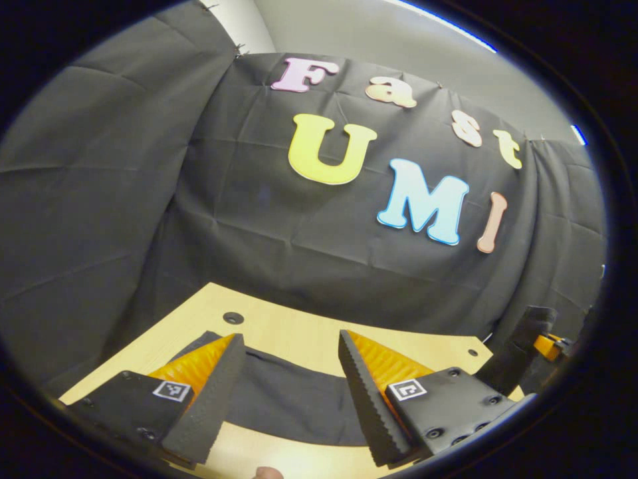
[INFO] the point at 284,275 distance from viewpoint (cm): 93.1
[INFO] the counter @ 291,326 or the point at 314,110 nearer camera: counter @ 291,326
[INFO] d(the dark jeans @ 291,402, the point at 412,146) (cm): 107.1
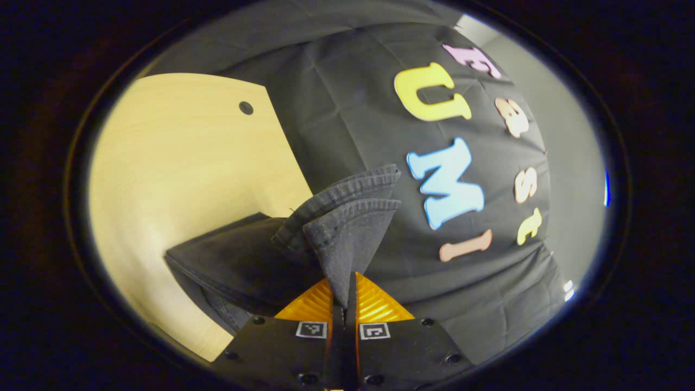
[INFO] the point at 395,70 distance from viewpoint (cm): 61.9
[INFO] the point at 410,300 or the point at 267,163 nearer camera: point at 267,163
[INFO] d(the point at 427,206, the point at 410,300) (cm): 56.0
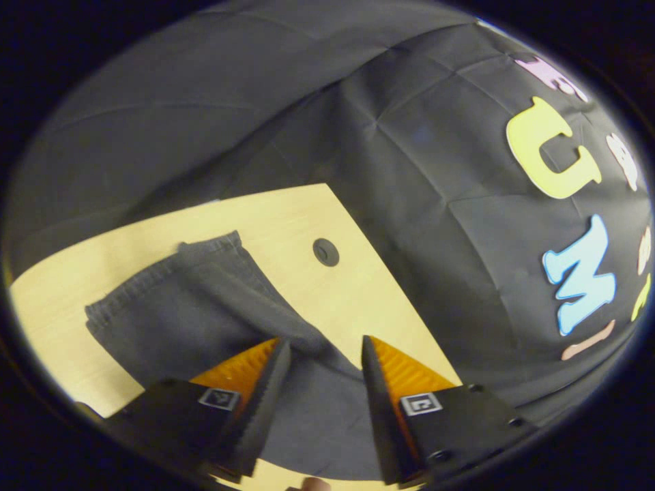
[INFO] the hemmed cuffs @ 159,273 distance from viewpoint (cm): 19.3
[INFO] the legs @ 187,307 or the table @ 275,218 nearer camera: legs
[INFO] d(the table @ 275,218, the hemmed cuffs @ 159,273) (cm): 23.3
